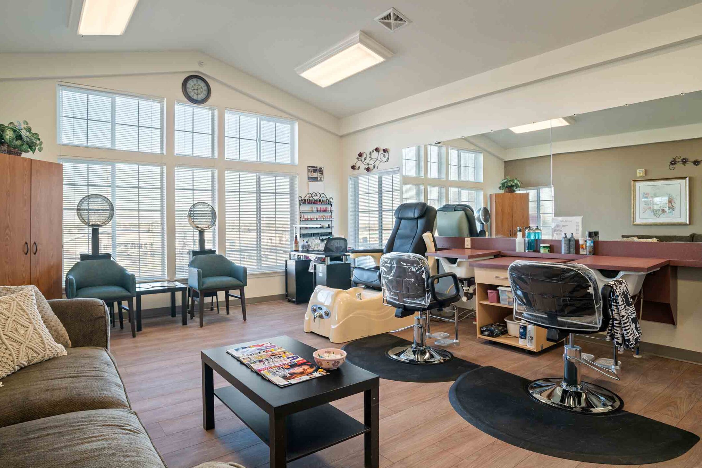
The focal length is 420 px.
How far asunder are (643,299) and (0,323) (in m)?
4.36

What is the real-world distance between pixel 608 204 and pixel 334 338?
2.74 m

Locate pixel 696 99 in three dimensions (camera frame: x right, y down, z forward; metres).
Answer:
(2.67, -1.04, 3.25)

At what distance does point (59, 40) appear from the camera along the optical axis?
420 centimetres

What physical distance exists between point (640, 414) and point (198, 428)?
8.44 feet

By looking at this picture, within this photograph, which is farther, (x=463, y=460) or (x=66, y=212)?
(x=66, y=212)

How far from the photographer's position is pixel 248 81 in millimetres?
5836

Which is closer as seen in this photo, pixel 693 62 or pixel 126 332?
pixel 693 62

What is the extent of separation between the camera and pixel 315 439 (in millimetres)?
1871

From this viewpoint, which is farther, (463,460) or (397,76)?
(397,76)

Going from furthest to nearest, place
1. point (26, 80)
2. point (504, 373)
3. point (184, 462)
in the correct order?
point (26, 80), point (504, 373), point (184, 462)

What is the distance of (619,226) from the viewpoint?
11.9 feet

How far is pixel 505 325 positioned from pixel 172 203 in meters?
4.28

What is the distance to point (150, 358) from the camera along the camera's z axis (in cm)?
359

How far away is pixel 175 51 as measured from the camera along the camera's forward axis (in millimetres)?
5200

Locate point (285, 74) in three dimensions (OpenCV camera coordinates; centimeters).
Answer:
(-89, -215, 555)

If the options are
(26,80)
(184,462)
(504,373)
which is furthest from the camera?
(26,80)

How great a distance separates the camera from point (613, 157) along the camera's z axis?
12.0 feet

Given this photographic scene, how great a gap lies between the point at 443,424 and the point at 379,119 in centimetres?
452

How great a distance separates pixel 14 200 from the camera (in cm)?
373

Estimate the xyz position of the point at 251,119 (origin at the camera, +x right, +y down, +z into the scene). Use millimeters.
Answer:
(-1478, -1696, 6105)

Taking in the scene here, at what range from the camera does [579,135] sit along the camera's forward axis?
12.8 ft

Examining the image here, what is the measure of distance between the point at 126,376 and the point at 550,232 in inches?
154
